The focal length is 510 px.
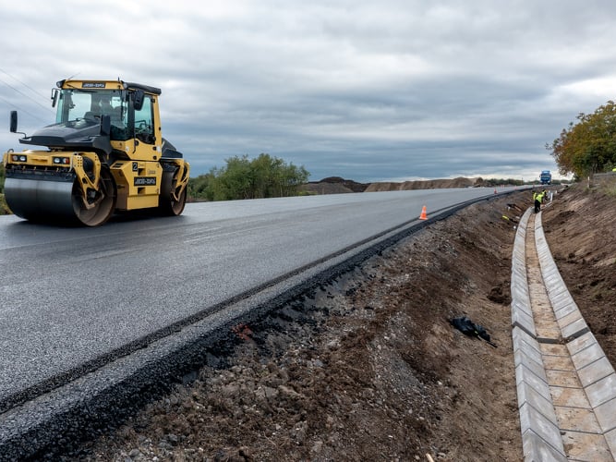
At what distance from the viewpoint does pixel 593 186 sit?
31406mm

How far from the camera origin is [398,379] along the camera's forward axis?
197 inches

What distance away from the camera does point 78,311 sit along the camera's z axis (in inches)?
185

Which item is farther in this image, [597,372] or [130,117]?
[130,117]

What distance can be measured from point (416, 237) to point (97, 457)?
10439mm

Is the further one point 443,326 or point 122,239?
point 122,239

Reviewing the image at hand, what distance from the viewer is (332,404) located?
395 centimetres

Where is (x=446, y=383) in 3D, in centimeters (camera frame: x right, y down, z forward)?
(152, 168, 555)

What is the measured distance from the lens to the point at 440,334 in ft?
22.8

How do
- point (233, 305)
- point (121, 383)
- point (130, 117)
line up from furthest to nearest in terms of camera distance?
point (130, 117)
point (233, 305)
point (121, 383)

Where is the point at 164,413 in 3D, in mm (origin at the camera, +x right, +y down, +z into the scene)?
(-913, 1164, 3225)

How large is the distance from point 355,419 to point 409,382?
4.46ft

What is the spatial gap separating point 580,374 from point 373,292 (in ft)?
9.62

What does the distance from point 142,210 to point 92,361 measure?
1186cm

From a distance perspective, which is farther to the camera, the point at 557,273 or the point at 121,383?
the point at 557,273

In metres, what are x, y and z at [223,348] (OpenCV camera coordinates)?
(-0.70, 0.98, 4.19)

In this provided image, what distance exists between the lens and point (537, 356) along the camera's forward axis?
736 centimetres

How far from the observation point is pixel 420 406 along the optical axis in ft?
15.7

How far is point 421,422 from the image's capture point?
14.8 ft

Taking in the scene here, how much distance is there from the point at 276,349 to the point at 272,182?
60076 millimetres

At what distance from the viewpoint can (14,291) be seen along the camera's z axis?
209 inches

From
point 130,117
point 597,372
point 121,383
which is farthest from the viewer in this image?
point 130,117

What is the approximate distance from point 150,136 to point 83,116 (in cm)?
162
